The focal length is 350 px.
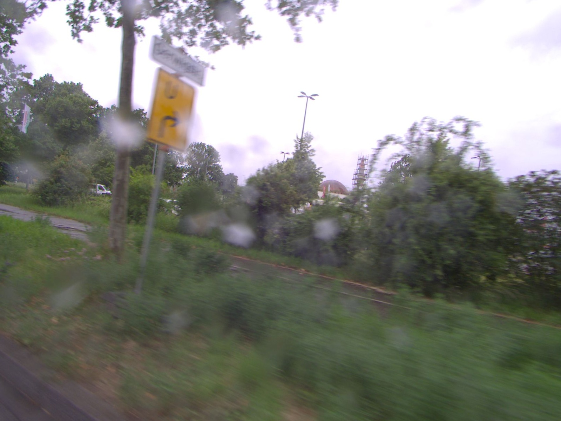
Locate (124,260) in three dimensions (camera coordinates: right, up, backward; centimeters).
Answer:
(-241, -75, -532)

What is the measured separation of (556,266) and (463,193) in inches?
112

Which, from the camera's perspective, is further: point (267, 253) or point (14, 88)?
point (14, 88)

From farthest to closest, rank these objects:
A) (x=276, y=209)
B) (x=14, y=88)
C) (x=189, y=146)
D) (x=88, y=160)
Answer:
(x=88, y=160), (x=14, y=88), (x=276, y=209), (x=189, y=146)

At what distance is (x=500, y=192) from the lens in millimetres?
7714

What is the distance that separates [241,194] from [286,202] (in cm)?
174

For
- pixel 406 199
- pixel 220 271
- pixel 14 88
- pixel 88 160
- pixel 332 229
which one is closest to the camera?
pixel 220 271

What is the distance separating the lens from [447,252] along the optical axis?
7596 mm

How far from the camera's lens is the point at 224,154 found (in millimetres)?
3929

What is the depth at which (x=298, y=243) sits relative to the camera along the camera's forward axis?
11.5 metres

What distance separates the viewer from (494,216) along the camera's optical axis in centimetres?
753

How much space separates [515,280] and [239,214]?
8.71 metres

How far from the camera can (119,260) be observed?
17.7ft

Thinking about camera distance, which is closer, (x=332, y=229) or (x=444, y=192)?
(x=444, y=192)

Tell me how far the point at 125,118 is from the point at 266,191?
23.5 ft

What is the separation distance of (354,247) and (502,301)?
3973 millimetres

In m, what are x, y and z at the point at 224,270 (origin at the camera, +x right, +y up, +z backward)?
(-1.07, -1.10, -6.58)

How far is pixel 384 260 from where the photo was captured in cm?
925

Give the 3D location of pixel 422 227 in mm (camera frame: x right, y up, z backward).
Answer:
(3256, -382, -7930)

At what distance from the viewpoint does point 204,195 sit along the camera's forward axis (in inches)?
572

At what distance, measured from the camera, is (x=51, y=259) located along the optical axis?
20.9 ft

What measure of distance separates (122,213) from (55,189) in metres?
18.6

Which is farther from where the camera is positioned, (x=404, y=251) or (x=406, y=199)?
(x=406, y=199)
